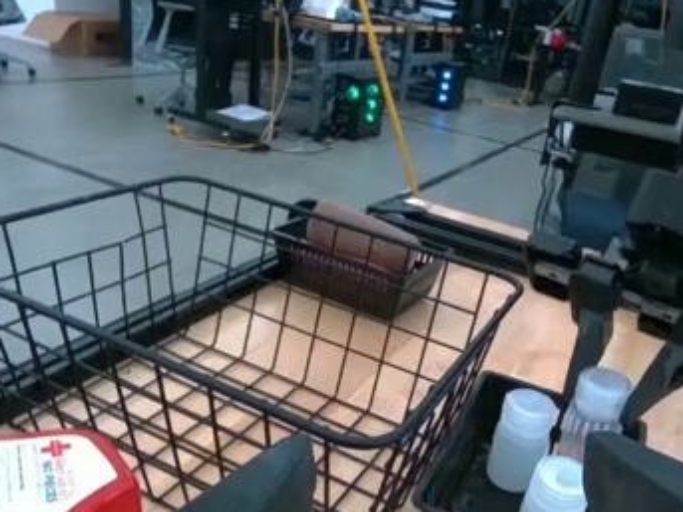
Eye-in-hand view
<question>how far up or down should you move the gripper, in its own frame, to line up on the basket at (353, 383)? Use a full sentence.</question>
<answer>The TCP, moving up or down in the gripper frame to center on the basket at (353, 383), needs to go 151 millimeters down.</answer>
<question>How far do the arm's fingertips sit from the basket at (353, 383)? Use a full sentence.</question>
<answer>The basket at (353, 383) is located 406 millimeters from the end effector's fingertips.</answer>
